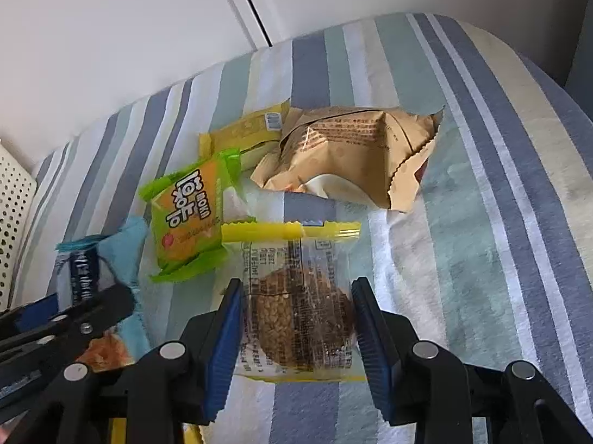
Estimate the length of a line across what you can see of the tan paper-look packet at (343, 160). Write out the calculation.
True size: about 5.2 cm
Edges: (337, 199), (352, 107)
Size in pixels = sqrt((352 - 337)^2 + (199 - 107)^2) = 93 px
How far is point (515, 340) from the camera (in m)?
0.12
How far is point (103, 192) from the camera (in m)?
0.28
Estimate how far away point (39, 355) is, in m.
0.09
